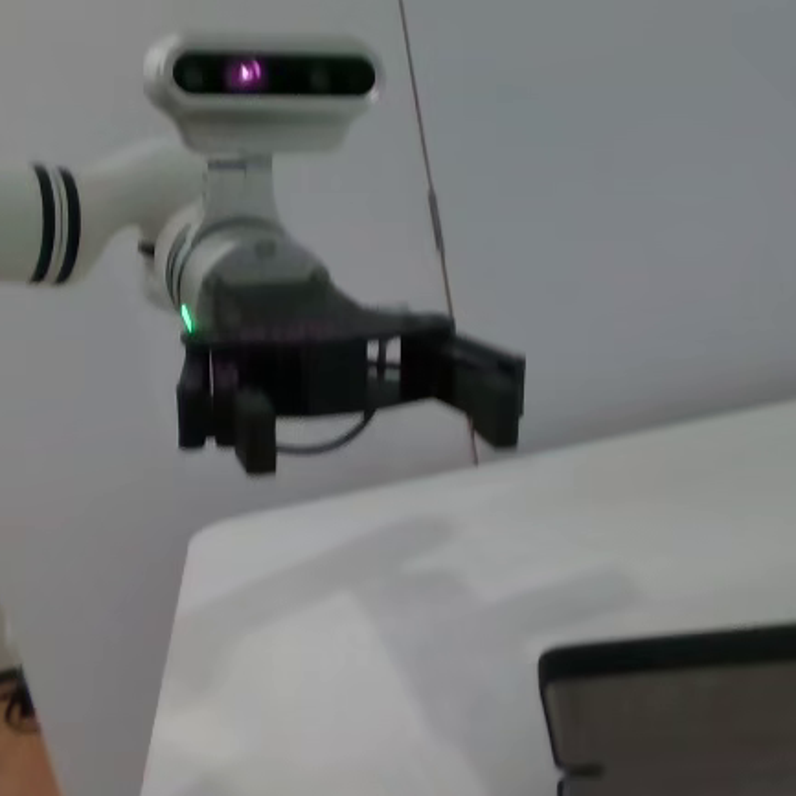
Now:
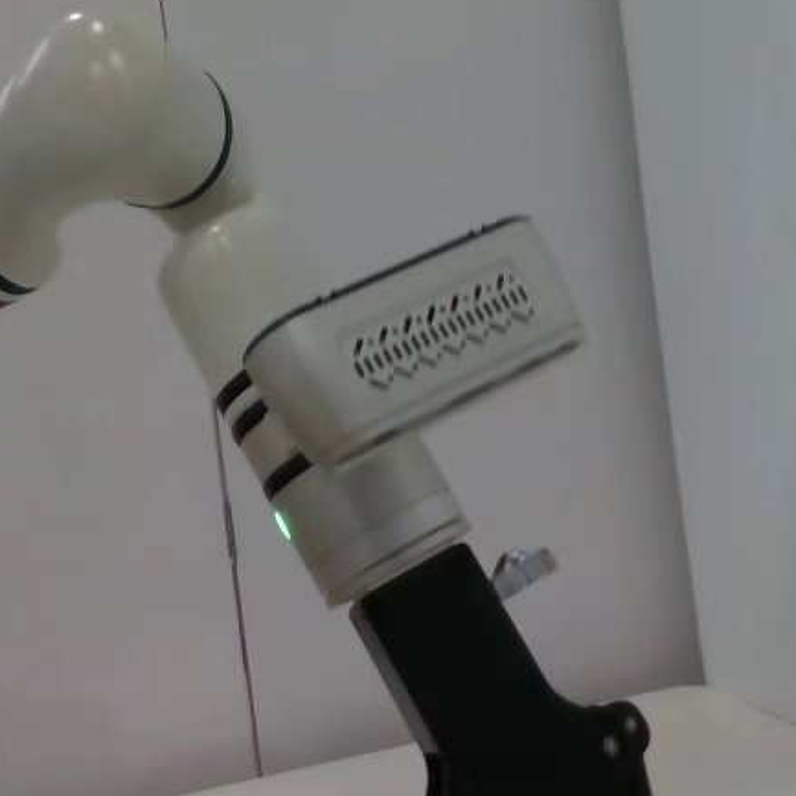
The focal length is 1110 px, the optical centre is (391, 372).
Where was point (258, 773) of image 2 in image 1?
[474, 464]
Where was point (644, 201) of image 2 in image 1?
out of view
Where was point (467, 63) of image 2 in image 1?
out of view
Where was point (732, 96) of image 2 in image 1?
out of view
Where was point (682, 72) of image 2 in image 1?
out of view
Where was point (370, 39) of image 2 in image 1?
out of view
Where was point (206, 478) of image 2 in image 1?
[410, 177]
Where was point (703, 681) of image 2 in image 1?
out of view
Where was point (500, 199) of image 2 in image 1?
out of view
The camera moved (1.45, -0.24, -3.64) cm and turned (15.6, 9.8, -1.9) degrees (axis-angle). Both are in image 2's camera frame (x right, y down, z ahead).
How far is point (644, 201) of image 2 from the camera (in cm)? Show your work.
Same point in image 1: out of view, so can't triangulate
Depth by eye ≈ 83.5 cm
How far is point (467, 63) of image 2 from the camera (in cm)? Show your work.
Same point in image 1: out of view, so can't triangulate
Depth by eye ≈ 80.6 cm
